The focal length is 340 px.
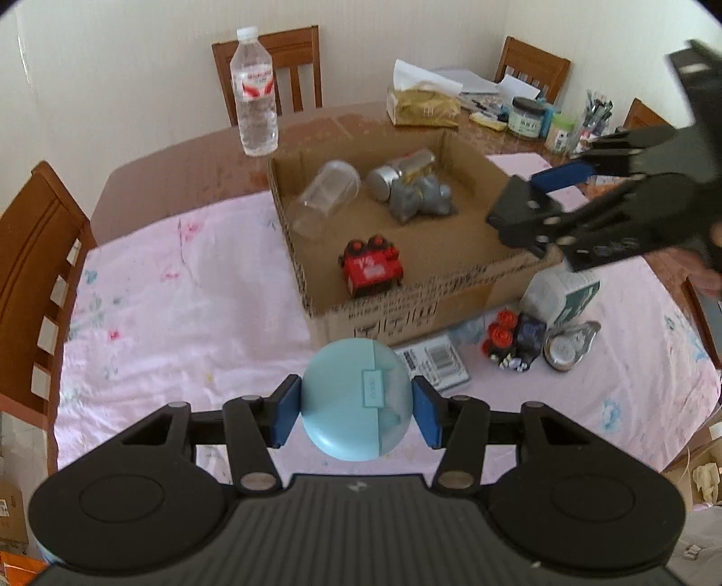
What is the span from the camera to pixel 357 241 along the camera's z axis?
0.30 metres

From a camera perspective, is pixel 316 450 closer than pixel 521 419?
No

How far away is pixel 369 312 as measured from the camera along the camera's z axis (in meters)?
0.23

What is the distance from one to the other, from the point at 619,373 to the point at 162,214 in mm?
604

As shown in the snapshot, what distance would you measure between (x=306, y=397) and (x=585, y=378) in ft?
0.89

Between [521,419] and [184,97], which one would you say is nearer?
[521,419]

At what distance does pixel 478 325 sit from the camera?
299mm

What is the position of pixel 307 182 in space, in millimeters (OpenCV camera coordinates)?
(-61, -152, 399)

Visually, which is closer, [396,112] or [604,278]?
[604,278]

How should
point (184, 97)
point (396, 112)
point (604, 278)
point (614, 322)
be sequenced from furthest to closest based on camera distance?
point (184, 97), point (396, 112), point (604, 278), point (614, 322)

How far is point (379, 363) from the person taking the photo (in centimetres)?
14.2

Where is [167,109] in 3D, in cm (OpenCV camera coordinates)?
(-70.2, -71.8, 94.8)

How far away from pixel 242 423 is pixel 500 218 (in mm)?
192

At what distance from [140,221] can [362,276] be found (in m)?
0.36

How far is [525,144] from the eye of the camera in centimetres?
55.2

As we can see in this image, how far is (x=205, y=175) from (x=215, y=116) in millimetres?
828

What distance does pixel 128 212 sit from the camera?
1.395ft

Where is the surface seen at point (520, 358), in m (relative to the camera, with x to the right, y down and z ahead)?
(0.136, 0.046, 0.256)

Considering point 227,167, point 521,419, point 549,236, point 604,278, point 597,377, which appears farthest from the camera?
point 227,167

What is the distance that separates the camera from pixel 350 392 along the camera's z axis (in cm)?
13.5

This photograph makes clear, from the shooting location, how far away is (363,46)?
1.04 metres

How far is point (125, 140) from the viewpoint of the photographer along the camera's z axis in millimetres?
951

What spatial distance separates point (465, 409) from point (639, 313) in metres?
0.38
